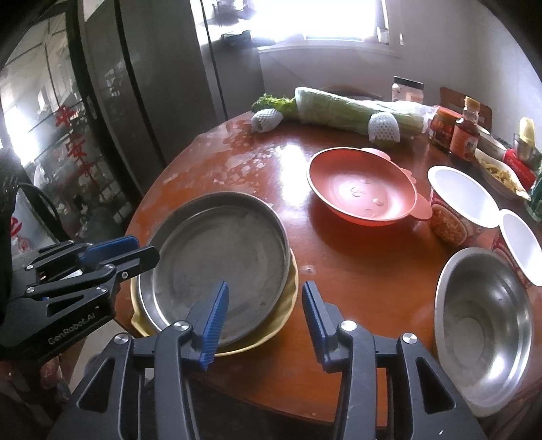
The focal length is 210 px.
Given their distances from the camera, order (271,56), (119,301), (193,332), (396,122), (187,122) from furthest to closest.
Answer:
(271,56) → (187,122) → (396,122) → (119,301) → (193,332)

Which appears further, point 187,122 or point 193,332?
point 187,122

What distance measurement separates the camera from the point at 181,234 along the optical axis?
19.2cm

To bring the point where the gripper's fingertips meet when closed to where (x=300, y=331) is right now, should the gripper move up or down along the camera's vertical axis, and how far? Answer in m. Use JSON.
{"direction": "down", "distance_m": 0.040}

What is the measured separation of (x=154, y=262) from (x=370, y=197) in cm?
24.4

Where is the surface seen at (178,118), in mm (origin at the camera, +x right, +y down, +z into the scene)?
(-443, -565, 862)

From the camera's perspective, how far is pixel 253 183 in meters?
0.29

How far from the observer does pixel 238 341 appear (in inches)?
4.90

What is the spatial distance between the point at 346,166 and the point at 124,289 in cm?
32.5

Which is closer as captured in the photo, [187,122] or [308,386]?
[308,386]

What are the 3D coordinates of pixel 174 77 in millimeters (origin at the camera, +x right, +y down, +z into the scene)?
(-429, -708, 694)

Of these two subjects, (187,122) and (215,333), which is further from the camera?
(187,122)

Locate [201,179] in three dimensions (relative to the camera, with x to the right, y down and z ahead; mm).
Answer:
(-105, -83, 314)

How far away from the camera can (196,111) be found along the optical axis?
2.669 ft

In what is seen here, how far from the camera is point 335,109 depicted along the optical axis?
0.35m

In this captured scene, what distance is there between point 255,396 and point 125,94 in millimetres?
1406

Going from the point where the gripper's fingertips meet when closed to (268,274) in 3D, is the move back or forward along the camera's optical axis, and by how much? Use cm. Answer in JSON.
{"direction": "forward", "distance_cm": 2.7}

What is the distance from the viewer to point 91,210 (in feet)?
3.44

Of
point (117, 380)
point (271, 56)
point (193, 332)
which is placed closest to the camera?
point (117, 380)

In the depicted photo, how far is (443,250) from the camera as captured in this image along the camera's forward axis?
6.63 inches

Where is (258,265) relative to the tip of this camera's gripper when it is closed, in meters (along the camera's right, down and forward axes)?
(-0.008, -0.010, 0.033)

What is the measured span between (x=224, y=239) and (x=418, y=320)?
0.609ft

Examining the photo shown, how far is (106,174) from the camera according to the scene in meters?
1.26

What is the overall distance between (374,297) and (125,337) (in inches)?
6.88

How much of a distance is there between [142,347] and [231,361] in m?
0.09

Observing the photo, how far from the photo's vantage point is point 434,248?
172 millimetres

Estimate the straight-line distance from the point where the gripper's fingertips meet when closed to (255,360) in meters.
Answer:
0.06
